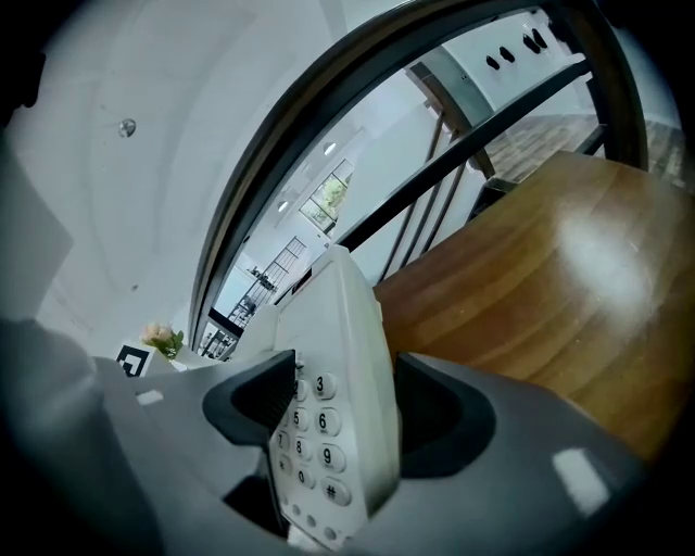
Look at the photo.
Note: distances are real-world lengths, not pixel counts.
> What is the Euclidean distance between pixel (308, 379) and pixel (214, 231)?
44.8cm
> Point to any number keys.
(329, 421)
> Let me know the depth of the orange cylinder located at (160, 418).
The camera can't see the orange cylinder from here.
